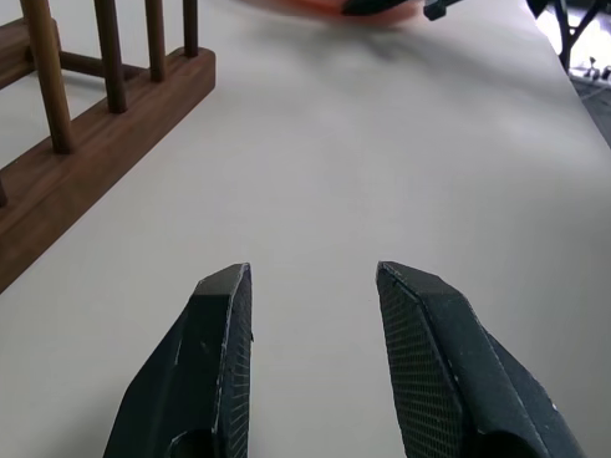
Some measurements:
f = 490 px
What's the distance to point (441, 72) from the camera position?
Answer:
34.0 centimetres
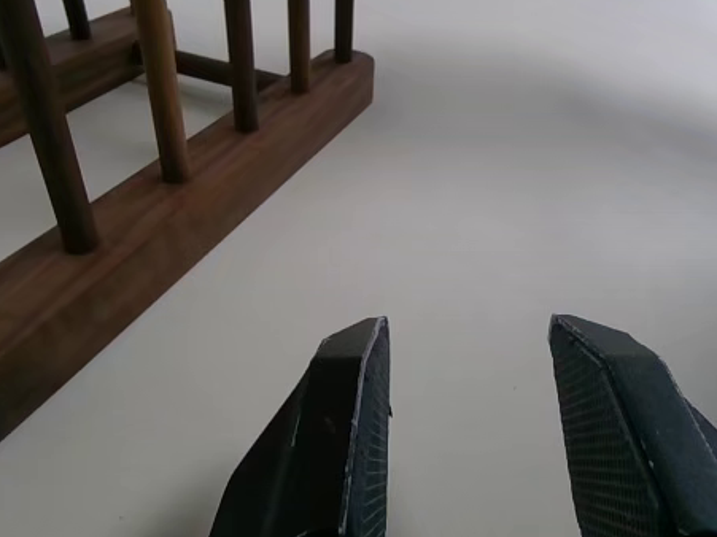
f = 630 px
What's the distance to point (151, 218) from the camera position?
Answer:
17.6 centimetres
